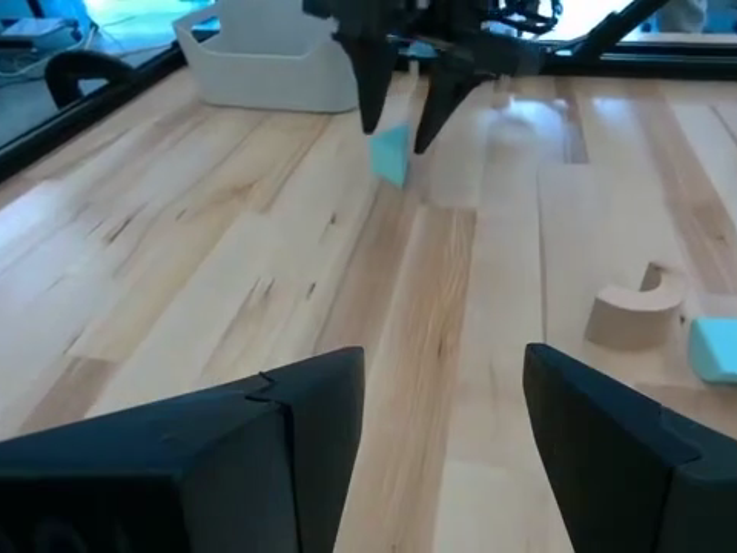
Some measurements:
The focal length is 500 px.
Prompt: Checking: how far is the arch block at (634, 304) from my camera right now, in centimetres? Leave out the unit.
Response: 24.0

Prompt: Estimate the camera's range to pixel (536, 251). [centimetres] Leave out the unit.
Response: 32.6

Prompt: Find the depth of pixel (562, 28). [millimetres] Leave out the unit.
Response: 606

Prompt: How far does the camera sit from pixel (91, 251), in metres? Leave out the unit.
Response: 0.358

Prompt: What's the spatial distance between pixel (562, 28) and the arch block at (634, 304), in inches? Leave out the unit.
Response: 19.7

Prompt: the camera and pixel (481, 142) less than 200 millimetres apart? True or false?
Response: False

